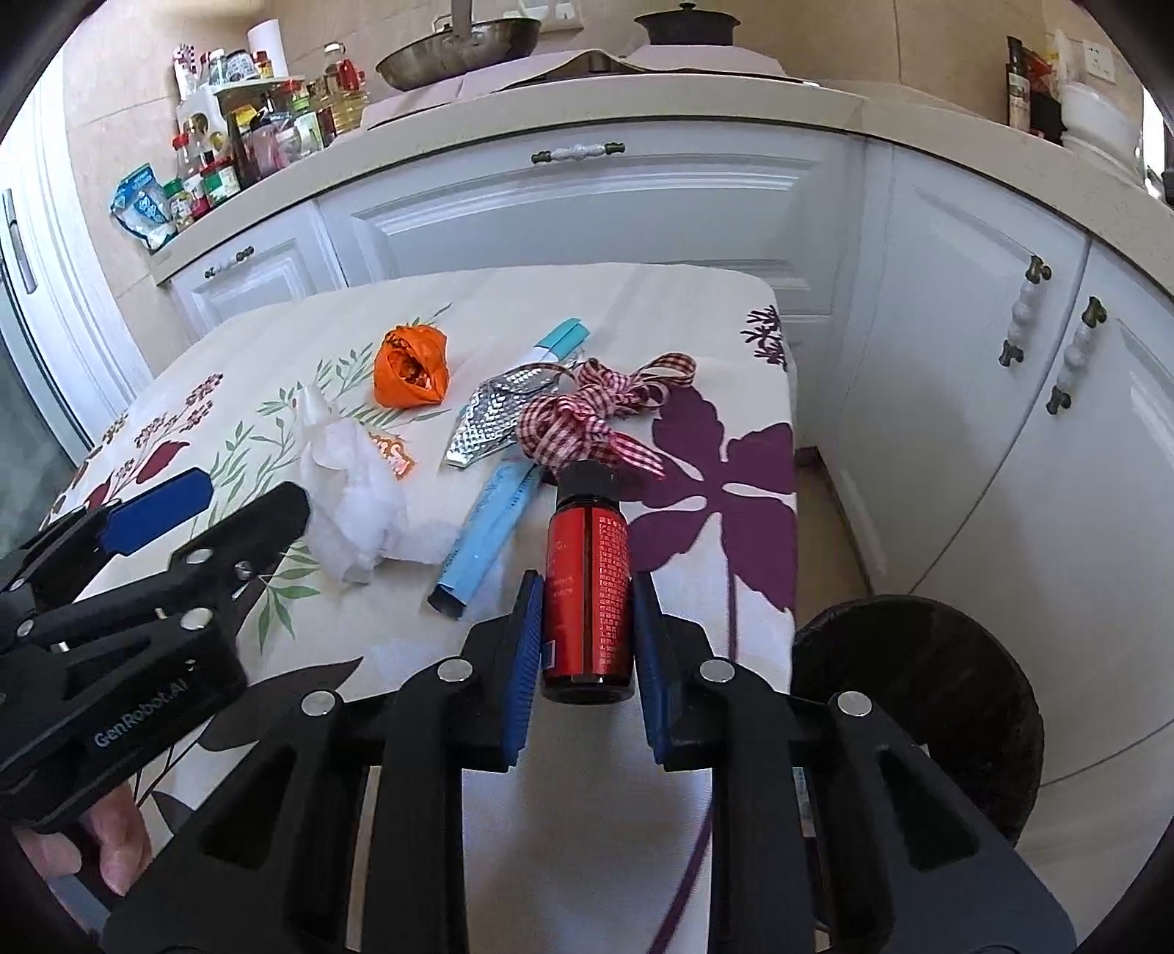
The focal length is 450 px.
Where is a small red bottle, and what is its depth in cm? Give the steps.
Position in the image: (587, 579)
Edge pixels: (544, 582), (631, 583)
Size in pixels = sqrt((631 - 544)**2 + (583 - 582)**2) = 87 px
Real size ~ 2.2 cm
Depth = focal length * real size / size in pixels = 450 * 2.2 / 87 = 11.4 cm
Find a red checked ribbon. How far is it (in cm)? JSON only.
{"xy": [587, 418], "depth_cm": 16.0}
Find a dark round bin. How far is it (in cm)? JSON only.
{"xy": [916, 704], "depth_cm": 29.0}
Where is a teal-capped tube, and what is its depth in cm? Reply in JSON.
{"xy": [560, 340], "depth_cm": 24.3}
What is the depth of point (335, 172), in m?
0.451
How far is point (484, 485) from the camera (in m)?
0.186
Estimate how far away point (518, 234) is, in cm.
56.0
